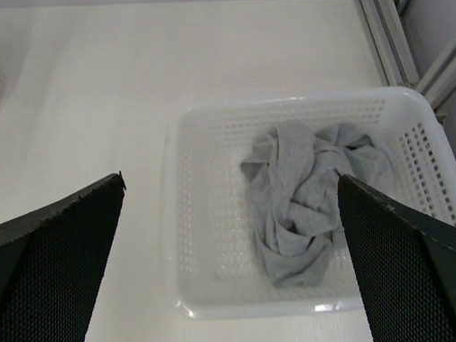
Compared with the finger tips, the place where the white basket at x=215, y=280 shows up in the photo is lower.
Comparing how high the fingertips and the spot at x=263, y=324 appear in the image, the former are higher.
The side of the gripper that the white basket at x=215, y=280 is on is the left.
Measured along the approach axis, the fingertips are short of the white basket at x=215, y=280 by 7cm.
